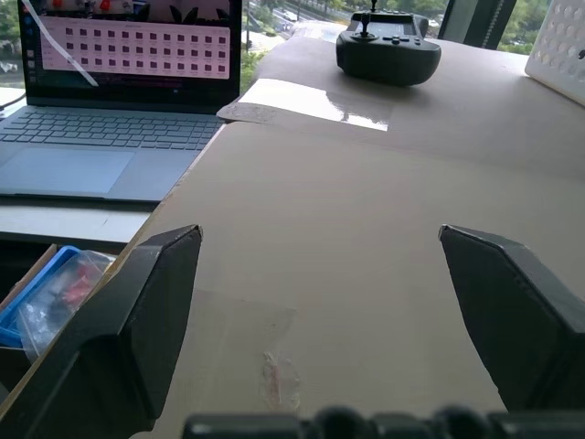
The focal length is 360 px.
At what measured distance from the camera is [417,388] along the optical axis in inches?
4.18

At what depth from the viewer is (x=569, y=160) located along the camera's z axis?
0.830 feet

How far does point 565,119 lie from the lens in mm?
326

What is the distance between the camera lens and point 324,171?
0.205 metres

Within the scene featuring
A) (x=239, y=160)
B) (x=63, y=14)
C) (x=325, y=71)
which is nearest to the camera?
(x=239, y=160)

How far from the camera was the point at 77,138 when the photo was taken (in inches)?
18.32

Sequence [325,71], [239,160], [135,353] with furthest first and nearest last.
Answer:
[325,71] > [239,160] > [135,353]

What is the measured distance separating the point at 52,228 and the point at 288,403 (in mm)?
312

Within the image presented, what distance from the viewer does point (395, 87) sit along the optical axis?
350 millimetres

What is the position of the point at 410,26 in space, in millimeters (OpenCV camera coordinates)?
(125, -204, 376)

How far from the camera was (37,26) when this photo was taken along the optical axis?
500mm

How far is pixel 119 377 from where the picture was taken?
0.200 ft

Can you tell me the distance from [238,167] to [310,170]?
4.0 cm

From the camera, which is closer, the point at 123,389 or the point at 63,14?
the point at 123,389

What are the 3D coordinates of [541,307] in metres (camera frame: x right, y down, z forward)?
(0.045, 0.015, 0.064)

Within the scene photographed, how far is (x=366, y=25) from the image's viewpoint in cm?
34.8

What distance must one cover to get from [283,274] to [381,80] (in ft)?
0.889

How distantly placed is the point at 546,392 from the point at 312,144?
0.615 ft

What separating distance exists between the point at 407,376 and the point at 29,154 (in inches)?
19.00

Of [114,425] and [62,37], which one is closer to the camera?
[114,425]

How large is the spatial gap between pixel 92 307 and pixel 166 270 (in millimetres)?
17

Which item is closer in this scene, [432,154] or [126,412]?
[126,412]

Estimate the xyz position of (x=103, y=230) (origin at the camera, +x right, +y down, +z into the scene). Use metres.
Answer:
(-0.170, 0.009, 0.326)
